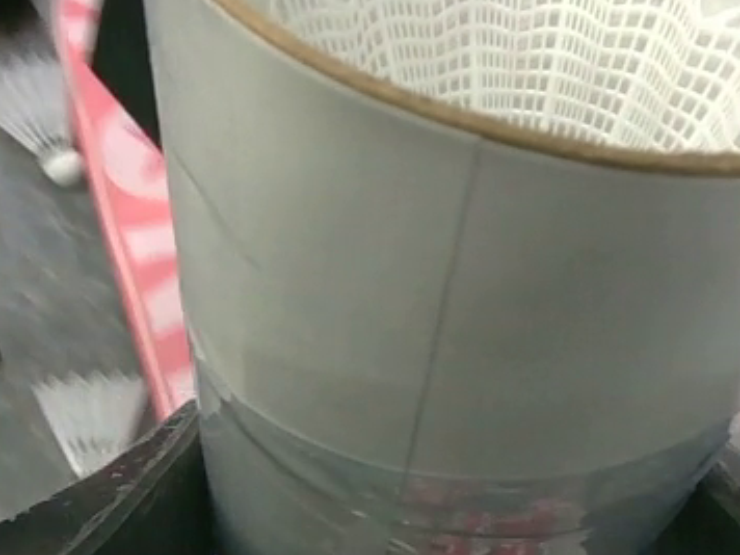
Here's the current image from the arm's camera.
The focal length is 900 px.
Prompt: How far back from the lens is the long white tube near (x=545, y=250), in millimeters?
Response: about 61 mm

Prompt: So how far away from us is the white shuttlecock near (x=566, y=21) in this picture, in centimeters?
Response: about 10.8 cm

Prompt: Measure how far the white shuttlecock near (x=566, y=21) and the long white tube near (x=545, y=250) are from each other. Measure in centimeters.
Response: about 5.7 cm

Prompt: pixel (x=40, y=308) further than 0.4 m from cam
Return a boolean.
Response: true

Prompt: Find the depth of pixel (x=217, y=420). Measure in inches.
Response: about 4.0 in

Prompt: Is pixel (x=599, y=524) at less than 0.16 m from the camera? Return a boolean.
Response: true

